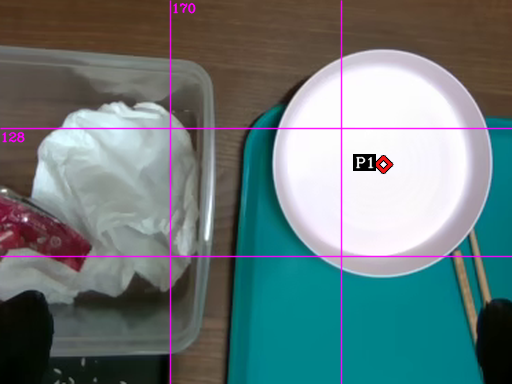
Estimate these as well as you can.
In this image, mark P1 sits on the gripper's right.
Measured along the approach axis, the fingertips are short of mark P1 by 28 cm.
